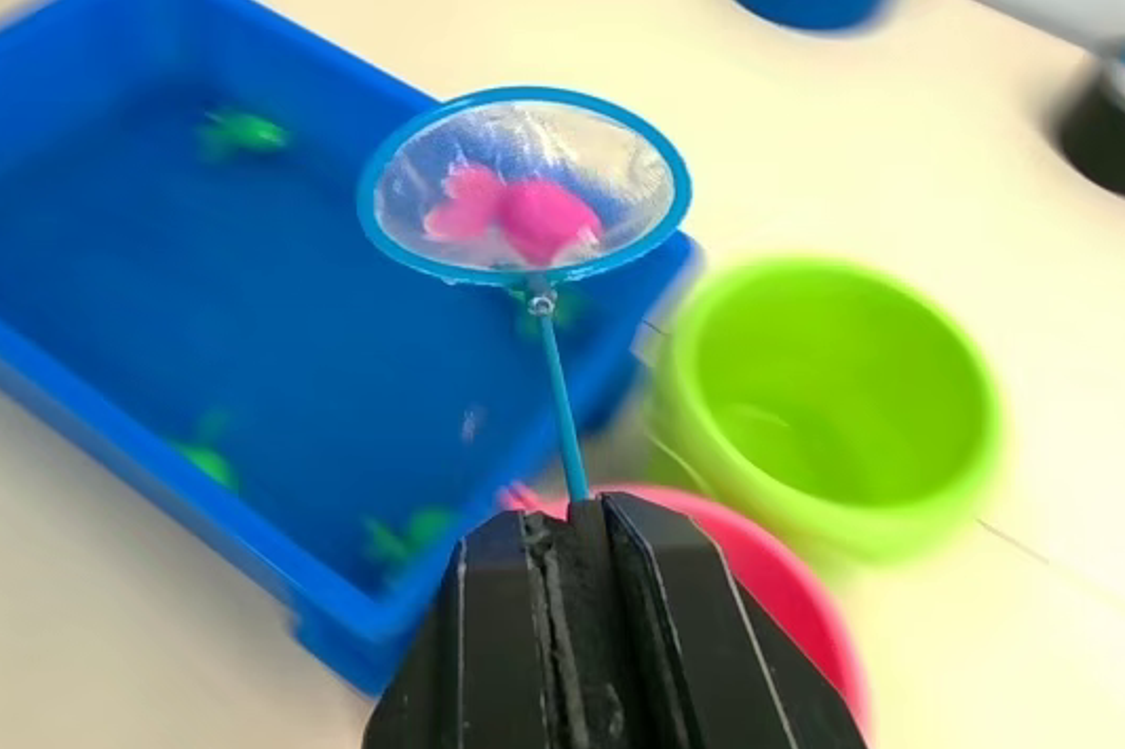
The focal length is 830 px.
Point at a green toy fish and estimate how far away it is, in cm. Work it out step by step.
Pixel: (235, 131)
Endpoints: (201, 137), (283, 128)
Apparent span = √((283 - 201)² + (137 - 128)²) = 82 px
Physical span ≈ 4.1 cm
Depth = focal length × physical span / apparent span = 830 × 4.1 / 82 = 41.5 cm
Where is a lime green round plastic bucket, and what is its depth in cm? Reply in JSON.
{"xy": [826, 401], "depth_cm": 34.5}
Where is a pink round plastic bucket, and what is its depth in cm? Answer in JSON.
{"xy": [769, 570], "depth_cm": 26.1}
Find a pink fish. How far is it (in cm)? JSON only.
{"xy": [543, 222], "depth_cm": 19.4}
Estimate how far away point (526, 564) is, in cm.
7.3
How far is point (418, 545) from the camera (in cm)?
31.6
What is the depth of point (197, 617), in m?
0.303
